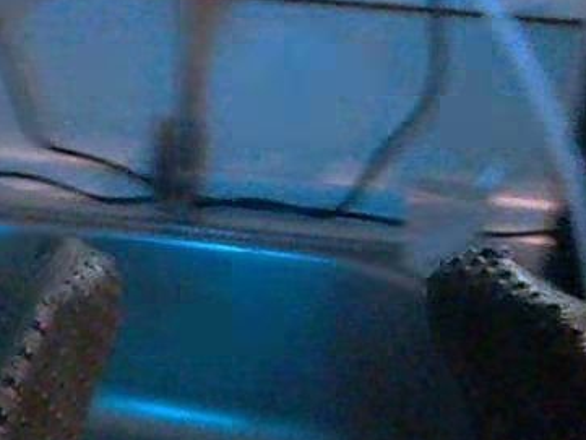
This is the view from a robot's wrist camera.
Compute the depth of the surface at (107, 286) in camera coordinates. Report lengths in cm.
9.7
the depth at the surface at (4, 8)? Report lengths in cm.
54.9
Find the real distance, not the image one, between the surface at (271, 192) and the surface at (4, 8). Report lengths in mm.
289
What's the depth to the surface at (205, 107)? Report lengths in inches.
23.0
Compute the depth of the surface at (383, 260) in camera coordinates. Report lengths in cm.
52.7
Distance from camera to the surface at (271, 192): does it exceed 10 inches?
Yes
